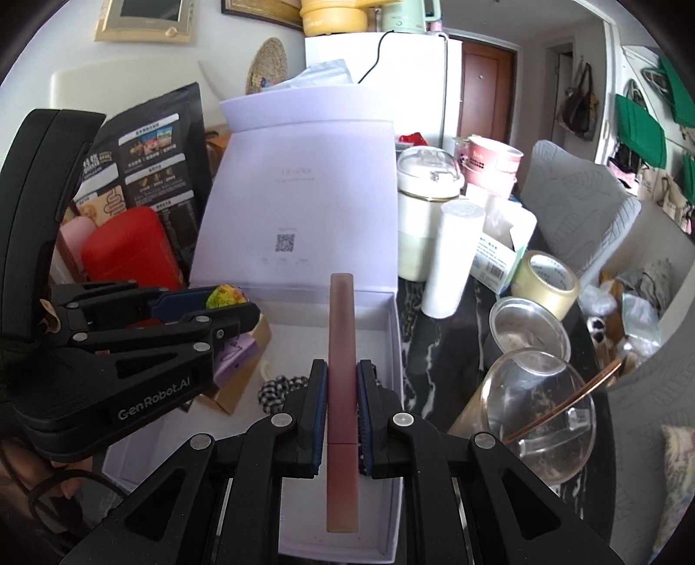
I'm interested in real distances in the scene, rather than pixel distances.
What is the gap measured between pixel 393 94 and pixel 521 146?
281.3cm

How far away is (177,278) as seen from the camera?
10.03 inches

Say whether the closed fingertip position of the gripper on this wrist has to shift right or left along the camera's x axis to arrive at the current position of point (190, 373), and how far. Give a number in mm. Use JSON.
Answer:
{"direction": "left", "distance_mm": 56}

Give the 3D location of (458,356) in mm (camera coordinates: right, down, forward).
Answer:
(125, 63, 261)

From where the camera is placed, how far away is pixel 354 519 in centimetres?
7.6

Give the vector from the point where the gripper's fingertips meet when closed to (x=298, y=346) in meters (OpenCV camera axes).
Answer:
(-0.046, 0.015, 0.142)

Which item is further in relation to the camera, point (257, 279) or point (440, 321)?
point (440, 321)

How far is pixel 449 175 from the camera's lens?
0.791 feet

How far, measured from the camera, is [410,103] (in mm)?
667

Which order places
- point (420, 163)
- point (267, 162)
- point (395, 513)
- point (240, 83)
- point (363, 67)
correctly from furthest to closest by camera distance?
point (363, 67)
point (240, 83)
point (267, 162)
point (420, 163)
point (395, 513)

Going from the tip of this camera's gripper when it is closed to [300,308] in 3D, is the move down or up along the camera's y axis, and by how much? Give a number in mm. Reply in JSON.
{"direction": "up", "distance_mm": 24}

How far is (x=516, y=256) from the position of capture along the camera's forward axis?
284 millimetres

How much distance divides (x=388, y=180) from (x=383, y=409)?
0.247 m

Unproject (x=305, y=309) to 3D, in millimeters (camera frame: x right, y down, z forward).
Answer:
(-37, 13, 272)

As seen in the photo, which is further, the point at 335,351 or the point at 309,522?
the point at 309,522

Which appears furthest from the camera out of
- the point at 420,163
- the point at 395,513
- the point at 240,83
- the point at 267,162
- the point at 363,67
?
the point at 363,67

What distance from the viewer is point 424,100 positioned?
25.61 inches

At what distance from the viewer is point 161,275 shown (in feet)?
0.753

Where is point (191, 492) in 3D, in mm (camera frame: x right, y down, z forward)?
(-36, 47, 44)

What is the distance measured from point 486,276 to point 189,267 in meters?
0.405

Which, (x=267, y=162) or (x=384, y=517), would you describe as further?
(x=267, y=162)

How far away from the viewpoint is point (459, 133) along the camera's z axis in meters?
2.833

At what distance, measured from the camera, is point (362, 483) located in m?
0.172

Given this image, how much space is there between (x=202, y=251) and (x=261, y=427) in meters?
0.256

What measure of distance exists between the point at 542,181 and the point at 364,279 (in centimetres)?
64.4

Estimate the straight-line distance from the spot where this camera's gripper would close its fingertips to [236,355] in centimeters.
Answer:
11.1

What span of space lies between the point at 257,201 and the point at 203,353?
22.8 cm
